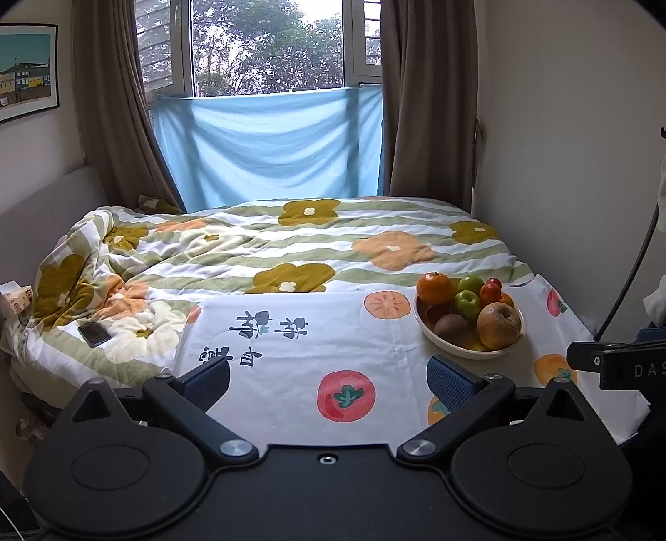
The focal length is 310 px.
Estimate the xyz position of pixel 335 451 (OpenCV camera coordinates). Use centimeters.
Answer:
(0.2, 3.6, 6.2)

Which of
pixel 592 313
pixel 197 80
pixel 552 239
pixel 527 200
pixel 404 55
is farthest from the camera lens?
pixel 197 80

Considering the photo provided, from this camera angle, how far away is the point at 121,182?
1.459 m

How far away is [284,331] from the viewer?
49.4 centimetres

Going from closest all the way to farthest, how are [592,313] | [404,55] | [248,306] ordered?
[248,306] < [592,313] < [404,55]

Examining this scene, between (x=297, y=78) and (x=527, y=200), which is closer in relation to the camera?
(x=527, y=200)

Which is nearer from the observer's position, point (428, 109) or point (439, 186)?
point (428, 109)

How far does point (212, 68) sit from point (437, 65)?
120.9 centimetres

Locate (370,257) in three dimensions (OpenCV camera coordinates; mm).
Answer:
(144, -104, 1036)

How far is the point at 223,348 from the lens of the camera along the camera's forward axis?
464mm

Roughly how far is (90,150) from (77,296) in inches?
42.69

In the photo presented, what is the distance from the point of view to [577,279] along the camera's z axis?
0.843 metres

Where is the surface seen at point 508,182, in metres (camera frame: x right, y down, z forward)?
(0.839, -0.494, 1.209)

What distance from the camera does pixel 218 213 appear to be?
1.373 metres

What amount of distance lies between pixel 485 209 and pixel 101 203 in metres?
2.112

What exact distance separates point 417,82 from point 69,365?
181.9cm

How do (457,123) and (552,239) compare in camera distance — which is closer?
(552,239)

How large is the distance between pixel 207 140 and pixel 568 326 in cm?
180.4

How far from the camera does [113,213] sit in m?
1.254

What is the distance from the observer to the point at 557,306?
0.476 metres

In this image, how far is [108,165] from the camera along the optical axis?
1.364m

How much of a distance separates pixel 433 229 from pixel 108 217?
1.363m

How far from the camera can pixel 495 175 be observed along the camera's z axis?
130.5cm
